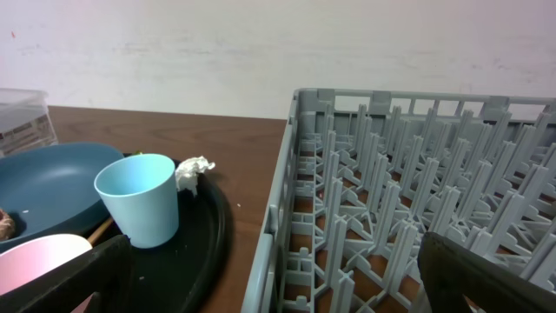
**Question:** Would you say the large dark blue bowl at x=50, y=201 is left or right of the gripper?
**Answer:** Left.

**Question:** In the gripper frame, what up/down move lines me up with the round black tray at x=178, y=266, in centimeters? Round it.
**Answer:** Down by 15cm.

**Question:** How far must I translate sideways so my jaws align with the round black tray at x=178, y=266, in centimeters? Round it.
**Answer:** Left by 10cm.

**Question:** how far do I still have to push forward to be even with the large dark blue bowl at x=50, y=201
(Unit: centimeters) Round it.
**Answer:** ~24cm.

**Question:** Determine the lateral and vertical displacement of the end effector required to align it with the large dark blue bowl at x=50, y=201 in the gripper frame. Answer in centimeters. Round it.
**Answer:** Left by 30cm and down by 14cm.

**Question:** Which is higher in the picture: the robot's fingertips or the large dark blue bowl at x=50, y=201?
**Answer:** The large dark blue bowl at x=50, y=201.

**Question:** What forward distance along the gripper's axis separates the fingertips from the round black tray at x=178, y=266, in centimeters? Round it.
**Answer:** ~14cm.

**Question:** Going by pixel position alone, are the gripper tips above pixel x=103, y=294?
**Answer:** Yes.

